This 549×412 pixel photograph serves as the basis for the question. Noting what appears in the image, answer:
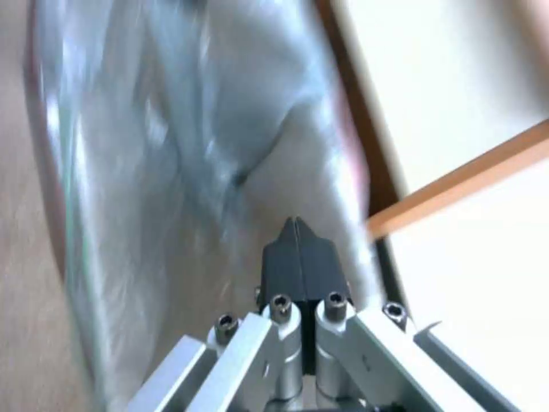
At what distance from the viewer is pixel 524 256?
475 millimetres

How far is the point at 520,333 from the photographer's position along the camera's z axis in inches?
19.12

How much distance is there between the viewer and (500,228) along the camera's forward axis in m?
0.498

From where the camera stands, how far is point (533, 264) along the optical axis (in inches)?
18.38

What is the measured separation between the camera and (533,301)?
18.46 inches

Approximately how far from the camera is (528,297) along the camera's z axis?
474 millimetres

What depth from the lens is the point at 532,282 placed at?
0.468 meters

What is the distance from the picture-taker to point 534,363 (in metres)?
0.473
